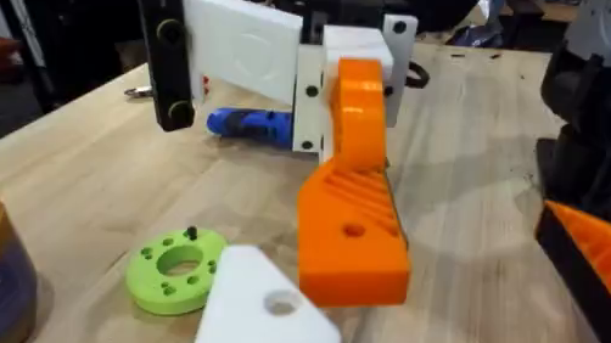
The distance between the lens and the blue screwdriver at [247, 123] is 57.8 cm.
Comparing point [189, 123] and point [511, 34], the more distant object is point [511, 34].
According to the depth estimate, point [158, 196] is 50.2 cm from the camera.
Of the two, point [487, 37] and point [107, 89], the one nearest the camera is point [107, 89].
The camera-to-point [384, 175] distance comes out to 18.8 cm.
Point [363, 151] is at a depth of 18.5 cm.
